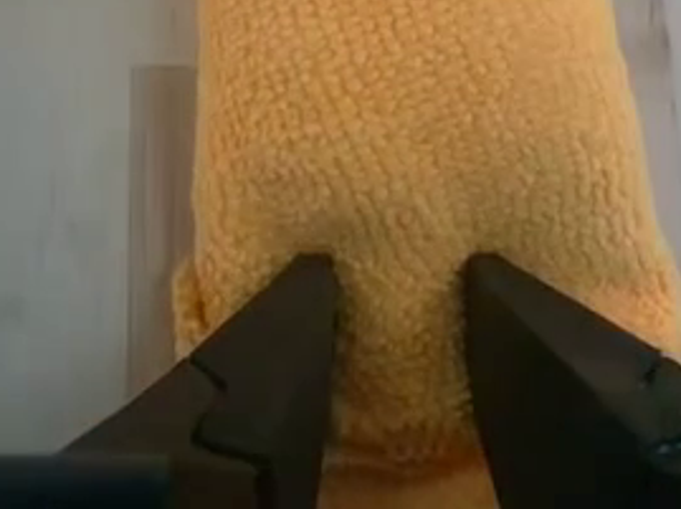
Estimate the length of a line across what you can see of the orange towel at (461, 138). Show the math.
Real size ≈ 5.7 cm
Edges: (198, 138), (639, 138)
Apparent size = 639 - 198 = 441 px
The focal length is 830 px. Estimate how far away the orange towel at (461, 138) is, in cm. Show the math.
Distance = focal length · real size / apparent size = 830 · 5.7 / 441 = 10.7 cm
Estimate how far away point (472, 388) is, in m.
0.097
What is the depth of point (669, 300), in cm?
10.5
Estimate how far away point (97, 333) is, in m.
0.093
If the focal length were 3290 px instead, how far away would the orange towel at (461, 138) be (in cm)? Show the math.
Distance = focal length · real size / apparent size = 3290 · 5.7 / 441 = 42.5 cm
